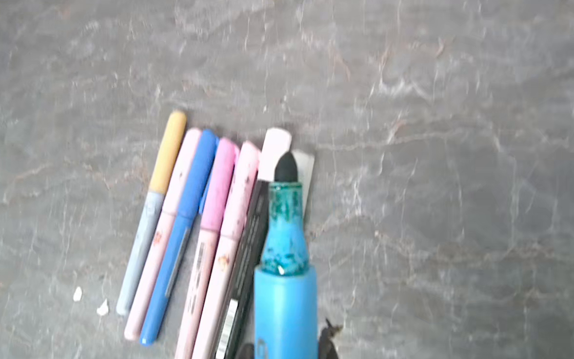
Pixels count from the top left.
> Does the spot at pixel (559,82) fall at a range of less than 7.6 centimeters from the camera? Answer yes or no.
No.
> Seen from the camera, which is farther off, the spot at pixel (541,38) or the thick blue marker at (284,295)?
The spot at pixel (541,38).
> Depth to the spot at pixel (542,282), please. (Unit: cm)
About 15.2 centimeters.
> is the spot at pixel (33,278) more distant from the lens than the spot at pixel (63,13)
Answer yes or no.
No.
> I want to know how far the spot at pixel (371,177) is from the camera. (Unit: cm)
About 19.3 centimeters.
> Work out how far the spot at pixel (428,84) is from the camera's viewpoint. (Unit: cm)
About 19.4 centimeters.
